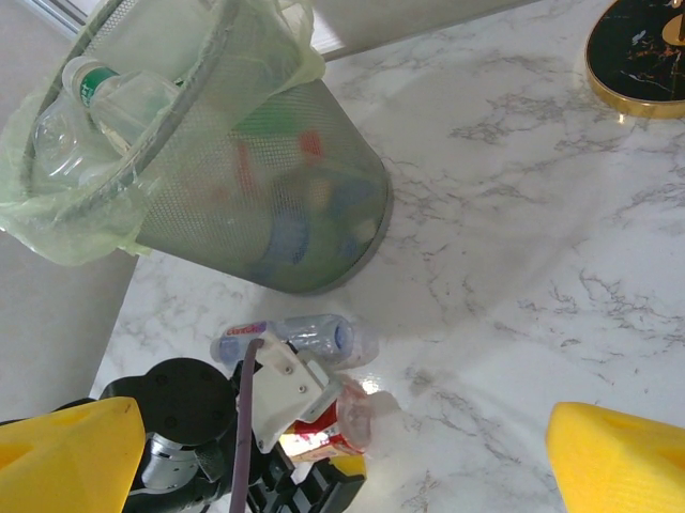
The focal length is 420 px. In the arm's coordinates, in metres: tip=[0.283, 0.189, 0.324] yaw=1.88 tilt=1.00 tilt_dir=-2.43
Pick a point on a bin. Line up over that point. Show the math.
Bin: pixel (288, 203)
Where the gripper would land: (548, 453)
Error right in the image ≈ -0.145 m
Error up in the image ≈ 0.191 m
Image right, in the arm's axes = (cos(yaw), sin(yaw)) = (cos(1.88), sin(1.88)) = (-0.304, 0.953)
Image up, in the arm's axes = (-sin(yaw), cos(yaw)) = (-0.953, -0.304)
Move = error right * image right + error up * image up = -0.145 * (-0.304, 0.953) + 0.191 * (-0.953, -0.304) = (-0.138, -0.196) m
New position = tip + move = (0.283, 0.189) + (-0.138, -0.196) = (0.145, -0.007) m
Length of the move = sqrt((-0.138)^2 + (-0.196)^2) = 0.240 m
Lined up before the move (within 0.02 m)? 0.240 >= 0.02, so no
